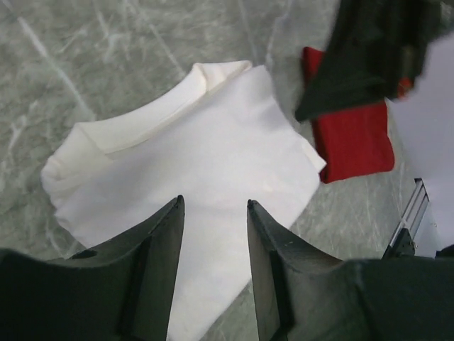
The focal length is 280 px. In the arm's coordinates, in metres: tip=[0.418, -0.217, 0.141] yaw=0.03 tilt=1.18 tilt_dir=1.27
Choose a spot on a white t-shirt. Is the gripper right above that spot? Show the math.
White t-shirt: pixel (215, 142)
Spot straight below the gripper: (132, 211)
Error right in the picture: about 0.074 m
Error up in the picture: about 0.073 m
Picture right, in the arm's axes = (cos(yaw), sin(yaw)) = (cos(0.03), sin(0.03)) = (1.000, 0.030)
Picture up, in the arm's axes = (-sin(yaw), cos(yaw)) = (-0.030, 1.000)
Move = error right * picture right + error up * picture up = 0.074 * (1.000, 0.030) + 0.073 * (-0.030, 1.000) = (0.072, 0.075) m
Goal = tip + move = (0.418, -0.217) + (0.072, 0.075) = (0.490, -0.142) m
Length of the move = sqrt(0.072^2 + 0.075^2) = 0.104 m
Lined up (within 0.02 m)? 0.104 >= 0.02, so no
